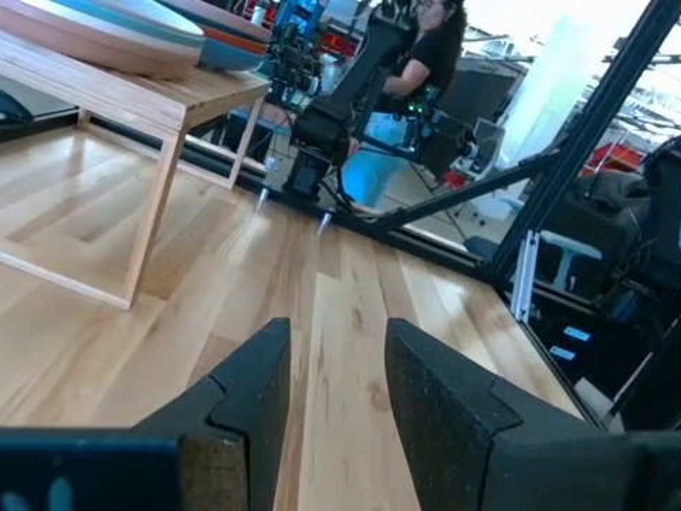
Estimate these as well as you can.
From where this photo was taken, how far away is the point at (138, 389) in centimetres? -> 28.7
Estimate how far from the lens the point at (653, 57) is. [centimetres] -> 69.2
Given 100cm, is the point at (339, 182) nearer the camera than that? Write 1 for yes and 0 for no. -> 1
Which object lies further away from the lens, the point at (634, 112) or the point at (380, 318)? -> point at (634, 112)
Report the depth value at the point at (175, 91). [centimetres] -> 32.0
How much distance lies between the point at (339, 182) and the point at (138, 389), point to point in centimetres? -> 55.5
